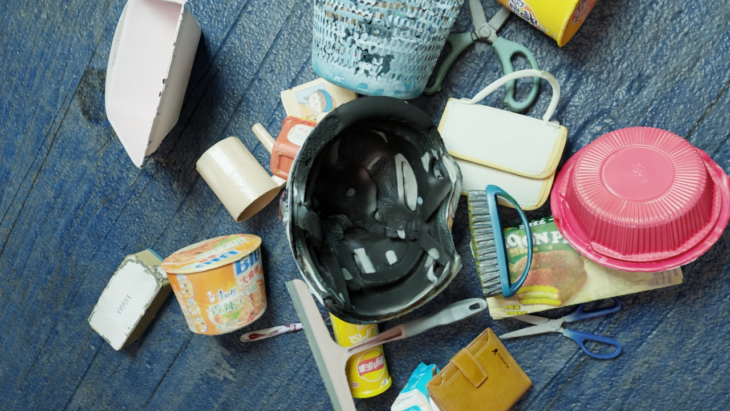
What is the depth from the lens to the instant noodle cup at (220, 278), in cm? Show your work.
Edge pixels: (160, 267), (262, 267)
Actual size across the line of sight ≈ 15.6 cm
Size in pixels = 262 - 160 = 102 px
Focal length ≈ 520 px
Distance from the camera = focal length * actual size / size in pixels = 520 * 15.6 / 102 = 79.5 cm
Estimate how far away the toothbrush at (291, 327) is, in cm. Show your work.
Edge pixels: (239, 338), (330, 320)
Actual size across the line of sight ≈ 14.9 cm
Size in pixels = sqrt((330 - 239)^2 + (338 - 320)^2) = 93 px
Distance from the camera = focal length * actual size / size in pixels = 520 * 14.9 / 93 = 83.3 cm
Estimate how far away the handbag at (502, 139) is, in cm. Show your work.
Edge pixels: (527, 68), (527, 210)
Actual size across the line of sight ≈ 18.6 cm
Size in pixels = 210 - 68 = 142 px
Distance from the camera = focal length * actual size / size in pixels = 520 * 18.6 / 142 = 68.1 cm
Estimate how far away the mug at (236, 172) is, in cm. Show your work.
Edge pixels: (219, 141), (267, 205)
Actual size across the line of sight ≈ 12.2 cm
Size in pixels = sqrt((267 - 219)^2 + (205 - 141)^2) = 80 px
Distance from the camera = focal length * actual size / size in pixels = 520 * 12.2 / 80 = 79.3 cm
